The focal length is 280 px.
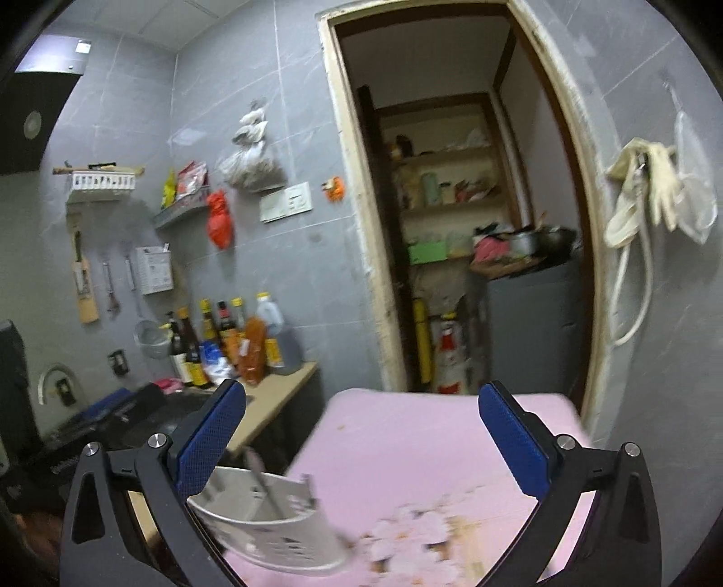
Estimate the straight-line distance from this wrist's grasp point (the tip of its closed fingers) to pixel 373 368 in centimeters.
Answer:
72.9

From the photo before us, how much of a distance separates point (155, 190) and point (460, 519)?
1297mm

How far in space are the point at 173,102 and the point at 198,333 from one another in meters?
1.058

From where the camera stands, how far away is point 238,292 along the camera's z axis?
89.8cm

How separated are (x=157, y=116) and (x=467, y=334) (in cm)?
202.7

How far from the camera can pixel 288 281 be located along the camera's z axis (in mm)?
839

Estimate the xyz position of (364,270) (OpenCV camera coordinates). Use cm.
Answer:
(1.6, -8.8, 77.4)

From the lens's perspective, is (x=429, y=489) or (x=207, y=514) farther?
(x=429, y=489)

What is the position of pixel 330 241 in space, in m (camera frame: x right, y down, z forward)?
(-0.080, -0.171, 0.776)

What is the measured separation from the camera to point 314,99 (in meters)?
0.679

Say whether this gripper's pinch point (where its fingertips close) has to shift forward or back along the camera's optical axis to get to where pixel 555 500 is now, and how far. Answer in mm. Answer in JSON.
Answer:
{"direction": "back", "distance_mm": 89}

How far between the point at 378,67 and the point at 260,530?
2424 mm

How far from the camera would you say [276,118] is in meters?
0.719

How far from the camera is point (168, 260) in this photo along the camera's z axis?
0.820 meters

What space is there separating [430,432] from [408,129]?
208.3cm

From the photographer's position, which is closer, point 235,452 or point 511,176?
point 235,452

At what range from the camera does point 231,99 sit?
0.737 m

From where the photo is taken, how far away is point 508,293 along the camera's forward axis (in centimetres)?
100.2

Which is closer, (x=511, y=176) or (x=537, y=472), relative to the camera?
(x=537, y=472)

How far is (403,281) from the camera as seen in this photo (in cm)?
160.8

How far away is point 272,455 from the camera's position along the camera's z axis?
83.6 cm

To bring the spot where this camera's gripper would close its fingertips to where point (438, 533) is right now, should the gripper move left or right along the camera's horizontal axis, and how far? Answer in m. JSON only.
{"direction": "right", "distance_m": 0.095}

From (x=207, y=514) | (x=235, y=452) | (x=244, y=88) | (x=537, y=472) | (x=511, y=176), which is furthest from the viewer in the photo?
(x=511, y=176)

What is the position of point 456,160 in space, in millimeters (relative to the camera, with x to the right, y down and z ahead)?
(727, -1054, 1788)

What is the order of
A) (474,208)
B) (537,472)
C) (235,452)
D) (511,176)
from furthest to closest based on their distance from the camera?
1. (474,208)
2. (511,176)
3. (235,452)
4. (537,472)

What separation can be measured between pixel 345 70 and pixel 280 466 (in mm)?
1386

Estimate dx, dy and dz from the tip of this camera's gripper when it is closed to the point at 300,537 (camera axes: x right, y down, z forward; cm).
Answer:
(-5.6, 18.4, 5.7)
